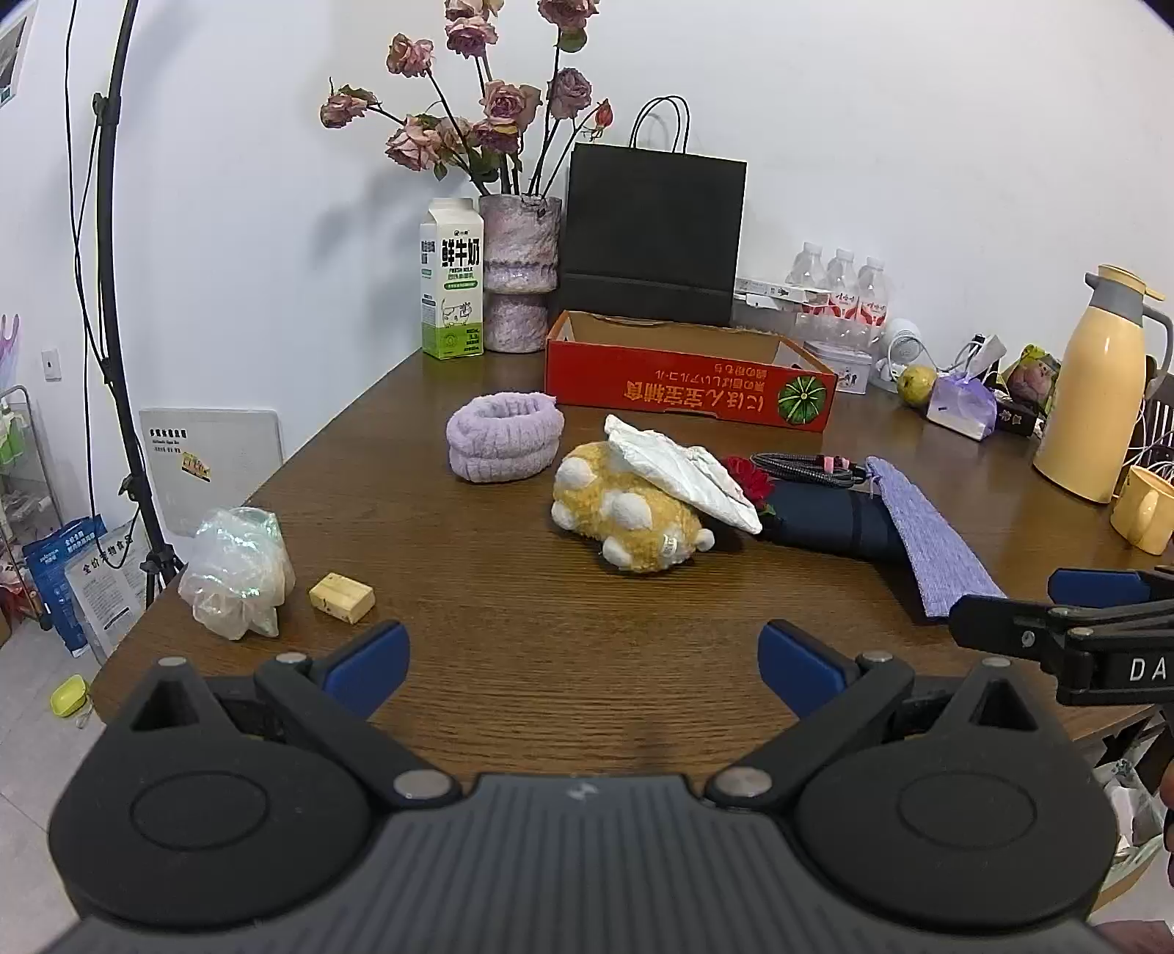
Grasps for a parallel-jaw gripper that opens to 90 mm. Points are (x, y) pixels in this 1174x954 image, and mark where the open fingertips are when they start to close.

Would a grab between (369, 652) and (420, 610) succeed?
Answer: No

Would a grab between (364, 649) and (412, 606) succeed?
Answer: No

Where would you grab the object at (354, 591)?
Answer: [[342, 650], [343, 567]]

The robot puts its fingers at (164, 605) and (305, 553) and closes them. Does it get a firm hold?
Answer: Yes

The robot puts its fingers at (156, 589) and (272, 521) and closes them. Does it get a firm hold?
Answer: No

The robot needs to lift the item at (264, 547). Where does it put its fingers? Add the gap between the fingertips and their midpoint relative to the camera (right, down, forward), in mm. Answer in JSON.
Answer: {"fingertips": [[181, 618], [294, 546]], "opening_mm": 79, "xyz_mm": [-176, 47, 238]}

